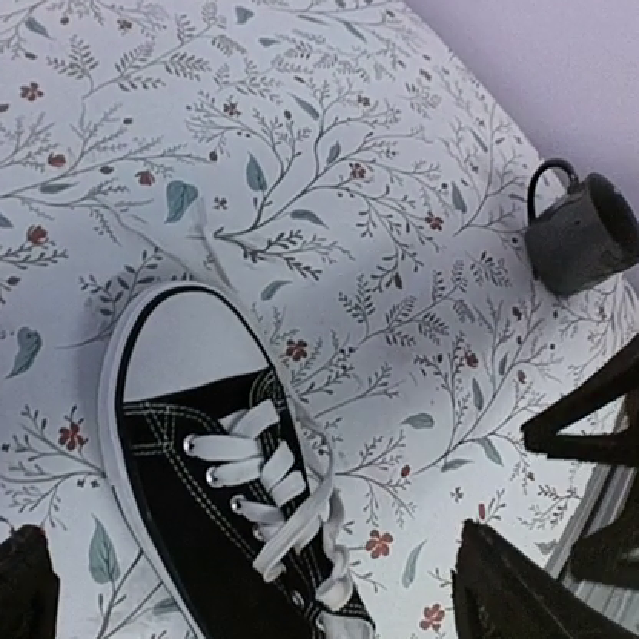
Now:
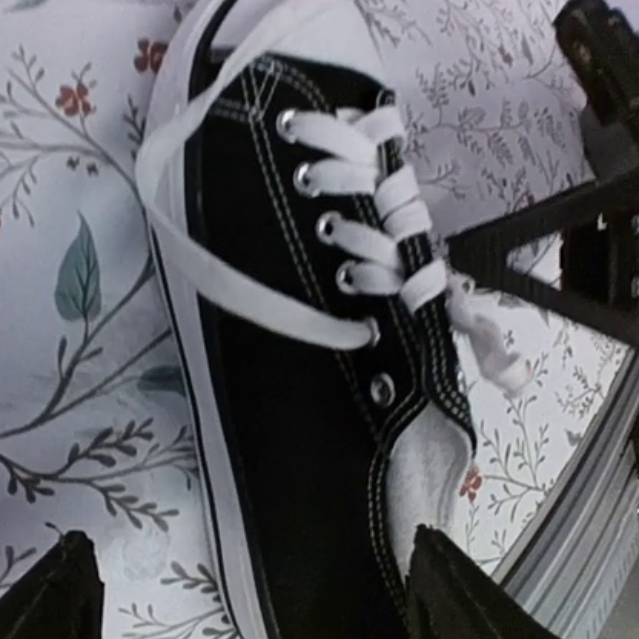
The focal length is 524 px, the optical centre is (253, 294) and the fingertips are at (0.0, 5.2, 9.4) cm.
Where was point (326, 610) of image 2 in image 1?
out of view
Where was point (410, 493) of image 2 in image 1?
out of view
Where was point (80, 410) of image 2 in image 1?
[119, 634]
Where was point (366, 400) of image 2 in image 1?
[293, 603]
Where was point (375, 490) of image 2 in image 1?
out of view
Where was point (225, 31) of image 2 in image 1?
[129, 386]
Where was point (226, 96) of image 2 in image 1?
[142, 442]
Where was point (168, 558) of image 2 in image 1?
out of view
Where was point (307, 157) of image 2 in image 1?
[211, 464]
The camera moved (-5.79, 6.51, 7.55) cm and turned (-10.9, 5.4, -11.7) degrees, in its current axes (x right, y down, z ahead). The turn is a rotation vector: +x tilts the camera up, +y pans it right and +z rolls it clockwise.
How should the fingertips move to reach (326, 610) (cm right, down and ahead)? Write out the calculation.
Same point in image 1: out of view, so can't triangulate
Estimated depth ≈ 13.4 cm
Right of the camera ≈ 2.1 cm
Down from the camera ≈ 9.3 cm
Offset = (right, down, depth) - fingertips = (2.1, 9.3, 13.4) - (0.0, 5.2, 9.4) = (2.1, 4.1, 4.0) cm
Would closing now pinch that exact spot? no
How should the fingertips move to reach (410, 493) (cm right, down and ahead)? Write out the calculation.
Same point in image 1: out of view, so can't triangulate
Estimated depth ≈ 14.3 cm
Right of the camera ≈ 4.7 cm
Down from the camera ≈ 5.9 cm
Offset = (right, down, depth) - fingertips = (4.7, 5.9, 14.3) - (0.0, 5.2, 9.4) = (4.7, 0.7, 4.9) cm
Would closing now pinch that exact spot? no
